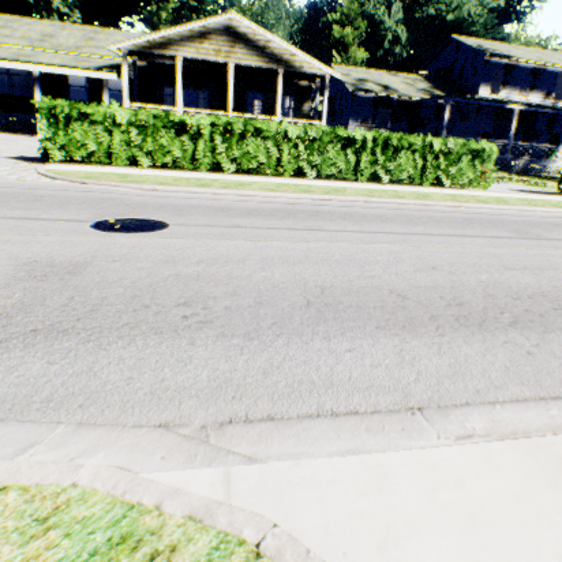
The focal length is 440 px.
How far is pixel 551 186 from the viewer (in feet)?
65.9

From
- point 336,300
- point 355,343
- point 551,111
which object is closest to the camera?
point 355,343

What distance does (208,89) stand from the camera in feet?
84.4

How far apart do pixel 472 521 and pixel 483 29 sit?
4991 centimetres

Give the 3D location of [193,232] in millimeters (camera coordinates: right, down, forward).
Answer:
(-1338, -791, 7089)

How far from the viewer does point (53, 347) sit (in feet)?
11.7

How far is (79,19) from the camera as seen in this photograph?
51290 millimetres

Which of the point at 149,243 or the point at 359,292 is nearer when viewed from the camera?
the point at 359,292

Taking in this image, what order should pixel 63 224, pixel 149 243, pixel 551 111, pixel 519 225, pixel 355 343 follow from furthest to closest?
pixel 551 111, pixel 519 225, pixel 63 224, pixel 149 243, pixel 355 343

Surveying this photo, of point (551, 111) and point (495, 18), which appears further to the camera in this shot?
point (495, 18)

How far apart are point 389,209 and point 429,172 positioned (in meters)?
5.82

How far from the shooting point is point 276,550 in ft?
6.17

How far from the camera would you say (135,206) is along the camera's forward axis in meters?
8.77

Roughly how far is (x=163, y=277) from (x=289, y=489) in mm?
3297

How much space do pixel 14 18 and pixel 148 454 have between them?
115 ft

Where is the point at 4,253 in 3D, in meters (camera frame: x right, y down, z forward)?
(-3.22, -0.36, 5.65)

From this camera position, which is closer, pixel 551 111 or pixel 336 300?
pixel 336 300

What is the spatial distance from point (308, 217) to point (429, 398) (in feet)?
20.4

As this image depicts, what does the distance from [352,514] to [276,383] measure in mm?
1165

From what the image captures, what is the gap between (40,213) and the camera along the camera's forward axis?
7.67m

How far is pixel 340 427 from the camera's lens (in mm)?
2724

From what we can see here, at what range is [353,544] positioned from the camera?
6.46 feet

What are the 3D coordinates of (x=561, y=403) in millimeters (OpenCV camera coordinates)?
(2015, 872, 2957)
